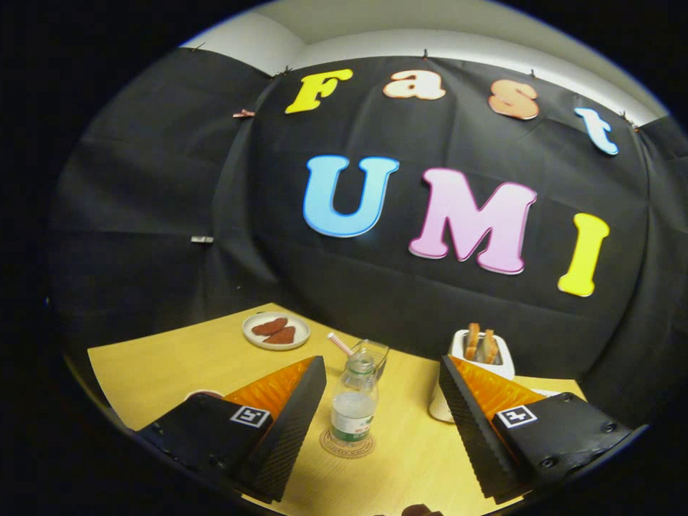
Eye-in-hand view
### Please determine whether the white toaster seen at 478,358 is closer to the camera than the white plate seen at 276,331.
yes

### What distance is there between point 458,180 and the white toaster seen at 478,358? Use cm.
Roughly 55.5 cm in a straight line.

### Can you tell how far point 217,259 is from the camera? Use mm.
1111 mm from the camera.

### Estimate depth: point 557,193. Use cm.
I'd estimate 46.8 cm.

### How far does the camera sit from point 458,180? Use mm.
It's about 601 mm away.

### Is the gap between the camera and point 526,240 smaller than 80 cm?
yes

